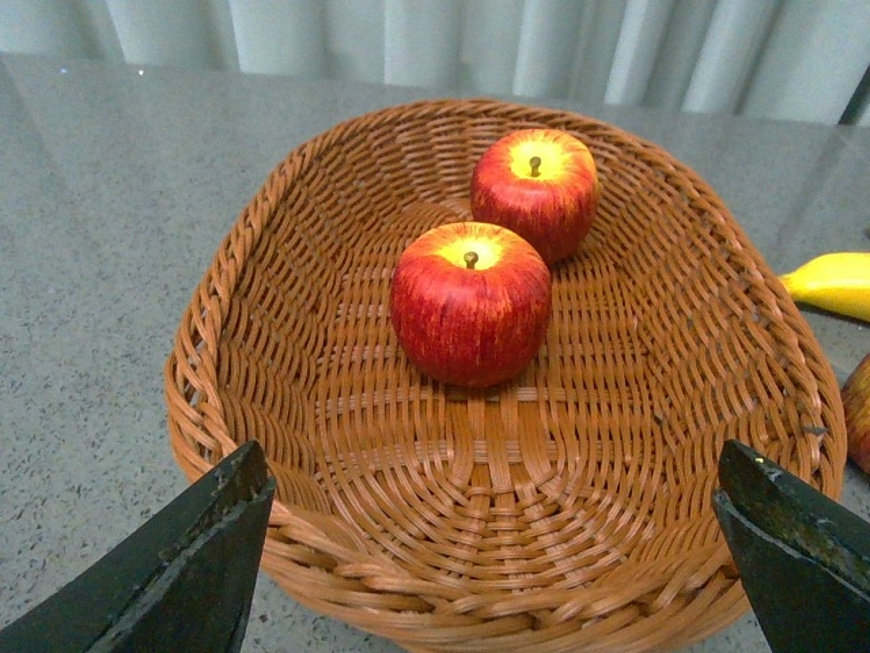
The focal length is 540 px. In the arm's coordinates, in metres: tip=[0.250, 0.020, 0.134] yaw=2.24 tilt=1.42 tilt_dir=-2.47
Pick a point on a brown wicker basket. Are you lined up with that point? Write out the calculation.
Brown wicker basket: at (533, 516)
Spot straight below the gripper: (460, 585)
Offset right in the picture: about 0.033 m
Offset up in the picture: about 0.052 m
Picture right, in the arm's axes = (cos(yaw), sin(yaw)) = (cos(2.24), sin(2.24)) = (-0.620, 0.784)
Picture up, in the arm's axes = (-sin(yaw), cos(yaw)) = (-0.784, -0.620)
Move = offset right * picture right + offset up * picture up = 0.033 * (-0.620, 0.784) + 0.052 * (-0.784, -0.620) = (-0.061, -0.006) m
Goal = tip + move = (0.250, 0.020) + (-0.061, -0.006) = (0.189, 0.014) m
Distance to move = sqrt((-0.061)^2 + (-0.006)^2) = 0.061 m
Lined up (within 0.02 m)? 0.061 >= 0.02, so no
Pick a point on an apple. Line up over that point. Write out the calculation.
Apple: at (469, 289)
Spot straight below the gripper: (460, 585)
Offset right in the picture: about 0.005 m
Offset up in the picture: about 0.112 m
Picture right, in the arm's axes = (cos(yaw), sin(yaw)) = (cos(2.24), sin(2.24)) = (-0.620, 0.784)
Picture up, in the arm's axes = (-sin(yaw), cos(yaw)) = (-0.784, -0.620)
Move = offset right * picture right + offset up * picture up = 0.005 * (-0.620, 0.784) + 0.112 * (-0.784, -0.620) = (-0.091, -0.066) m
Goal = tip + move = (0.250, 0.020) + (-0.091, -0.066) = (0.159, -0.046) m
Distance to move = sqrt((-0.091)^2 + (-0.066)^2) = 0.112 m
Lined up to begin with (within 0.02 m)? 0.112 >= 0.02, so no
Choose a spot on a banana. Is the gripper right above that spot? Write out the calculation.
Banana: at (832, 282)
Spot straight below the gripper: (460, 585)
Offset right in the picture: about 0.220 m
Offset up in the picture: about 0.191 m
Picture right, in the arm's axes = (cos(yaw), sin(yaw)) = (cos(2.24), sin(2.24)) = (-0.620, 0.784)
Picture up, in the arm's axes = (-sin(yaw), cos(yaw)) = (-0.784, -0.620)
Move = offset right * picture right + offset up * picture up = 0.220 * (-0.620, 0.784) + 0.191 * (-0.784, -0.620) = (-0.286, 0.054) m
Goal = tip + move = (0.250, 0.020) + (-0.286, 0.054) = (-0.036, 0.074) m
Distance to move = sqrt((-0.286)^2 + 0.054^2) = 0.291 m
Lined up (within 0.02 m)? 0.291 >= 0.02, so no
